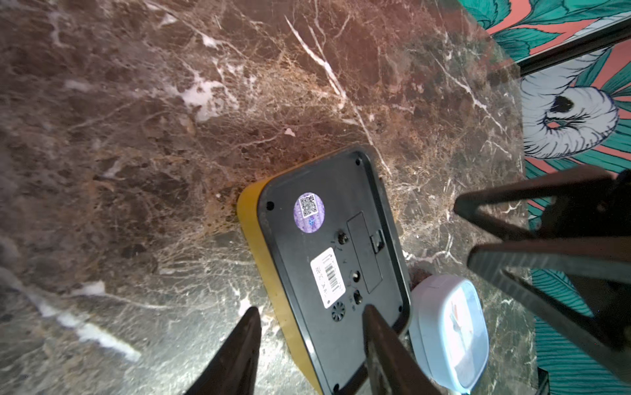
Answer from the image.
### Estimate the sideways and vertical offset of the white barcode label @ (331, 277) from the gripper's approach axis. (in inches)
0.5 in right, then 0.9 in down

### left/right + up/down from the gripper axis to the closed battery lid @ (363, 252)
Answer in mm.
40 mm right, then 23 mm down

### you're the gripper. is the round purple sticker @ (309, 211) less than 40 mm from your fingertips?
no

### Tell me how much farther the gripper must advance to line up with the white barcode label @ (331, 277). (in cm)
4.3 cm

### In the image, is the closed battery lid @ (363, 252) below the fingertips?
no

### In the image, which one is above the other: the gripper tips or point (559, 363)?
the gripper tips

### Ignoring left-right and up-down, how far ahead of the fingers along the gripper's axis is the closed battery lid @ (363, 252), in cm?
6.4 cm

